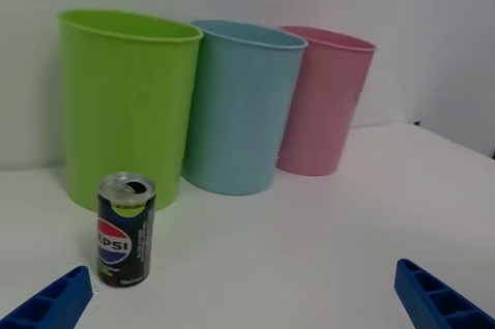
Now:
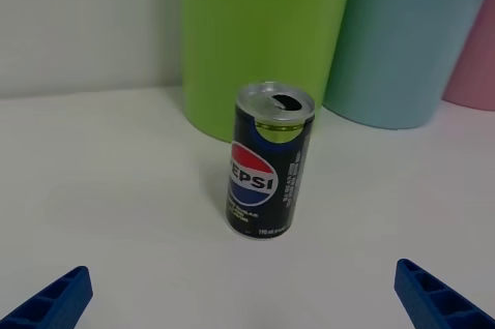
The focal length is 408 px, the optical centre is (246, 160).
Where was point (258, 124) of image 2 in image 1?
[113, 205]
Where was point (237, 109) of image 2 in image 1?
[98, 195]
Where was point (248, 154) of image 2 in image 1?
[108, 226]
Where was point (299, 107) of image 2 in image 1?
[145, 189]
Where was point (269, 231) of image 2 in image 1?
[129, 281]
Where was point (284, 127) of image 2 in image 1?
[133, 206]
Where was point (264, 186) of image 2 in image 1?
[121, 248]
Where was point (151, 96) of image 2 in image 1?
[35, 176]
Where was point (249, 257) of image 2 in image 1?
[112, 302]
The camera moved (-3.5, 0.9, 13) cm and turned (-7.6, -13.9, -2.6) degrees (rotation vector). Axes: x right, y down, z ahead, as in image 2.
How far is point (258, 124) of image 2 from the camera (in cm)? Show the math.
In image 1: (113, 205)
Lens distortion: small
Without the rotation = (113, 205) rotated by (7.6, 13.9, 2.6) degrees = (216, 146)
Parallax in x = 216 - 258 = -42 px
Pixels from centre = 216 - 246 = -30 px
Depth = (focal length * move right - pixels from centre * move ahead) / parallax = (408 * (-3.5) - (-30) * 13) / (-42) = (-1428 - (-390)) / (-42) = -1038 / (-42) = 24.7 cm
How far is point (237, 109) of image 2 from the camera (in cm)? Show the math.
In image 1: (98, 195)
Lens distortion: small
Without the rotation = (98, 195) rotated by (7.6, 13.9, 2.6) degrees = (203, 136)
Parallax in x = 203 - 237 = -34 px
Pixels from centre = 203 - 246 = -43 px
Depth = (focal length * move right - pixels from centre * move ahead) / parallax = (408 * (-3.5) - (-43) * 13) / (-34) = (-1428 - (-559)) / (-34) = -869 / (-34) = 25.6 cm
